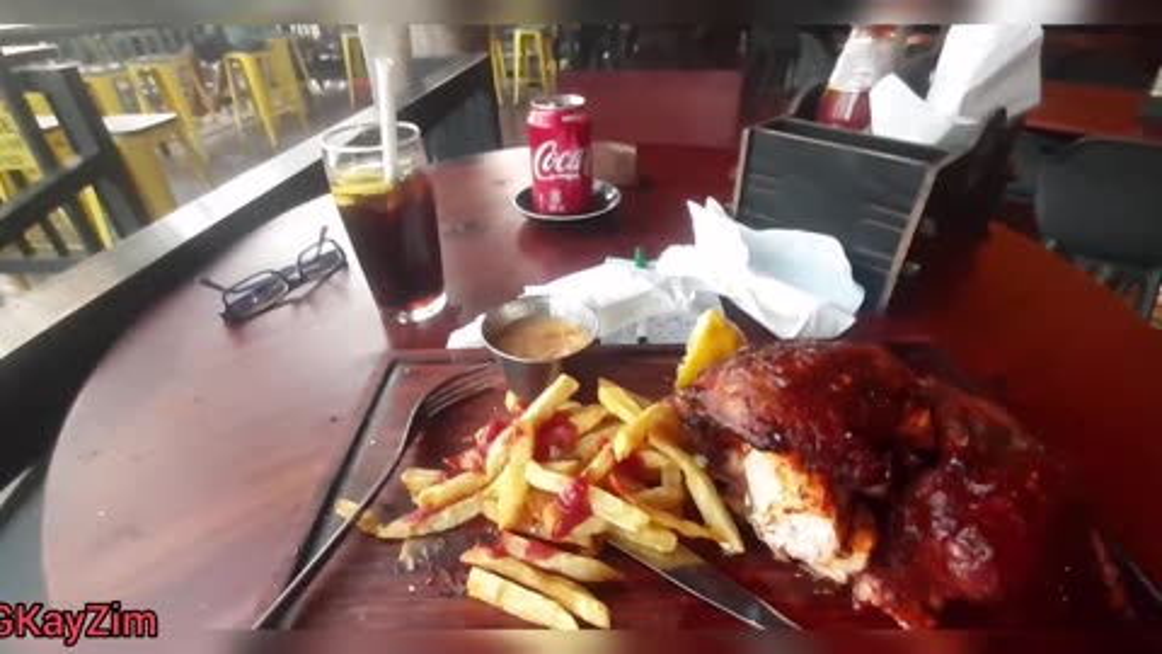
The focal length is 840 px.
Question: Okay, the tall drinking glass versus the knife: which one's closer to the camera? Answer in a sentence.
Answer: Looking at the tall drinking glass and the knife, what sits nearer the lens is the knife.

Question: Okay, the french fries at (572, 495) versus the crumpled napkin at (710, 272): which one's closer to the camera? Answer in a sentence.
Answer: Looking at the french fries at (572, 495) and the crumpled napkin at (710, 272), what sits nearer the lens is the french fries.

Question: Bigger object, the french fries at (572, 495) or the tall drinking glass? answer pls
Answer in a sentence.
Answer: Going by longest dimension, the larger of the french fries at (572, 495) and the tall drinking glass is the french fries.

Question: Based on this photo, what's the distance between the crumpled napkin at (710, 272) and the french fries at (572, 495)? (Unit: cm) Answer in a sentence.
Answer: Going straight from the crumpled napkin at (710, 272) to the french fries at (572, 495) covers 21.1 centimeters.

